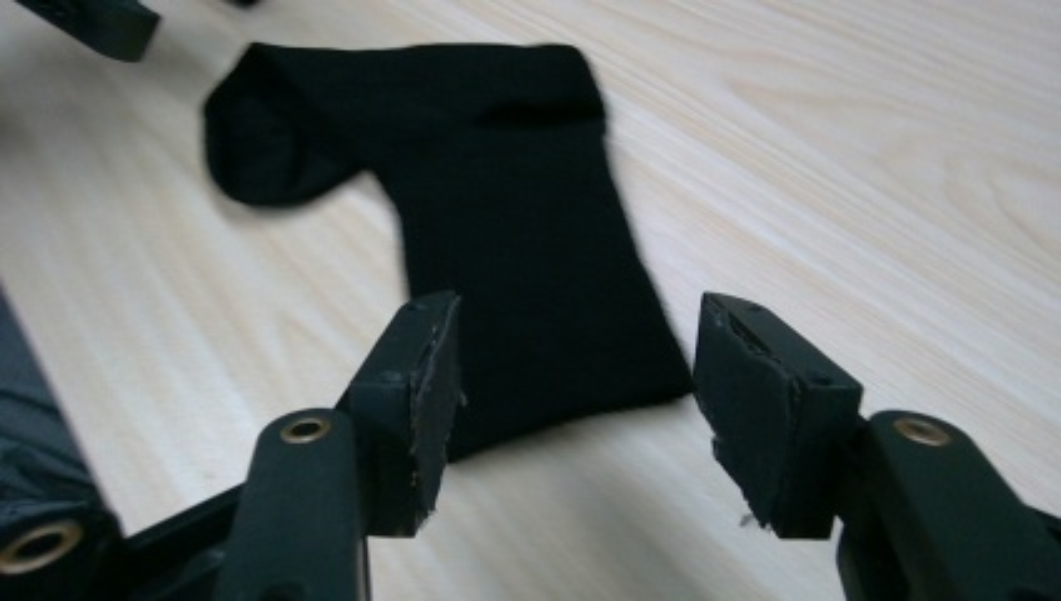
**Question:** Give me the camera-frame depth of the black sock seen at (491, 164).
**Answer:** 19.6 centimeters, roughly.

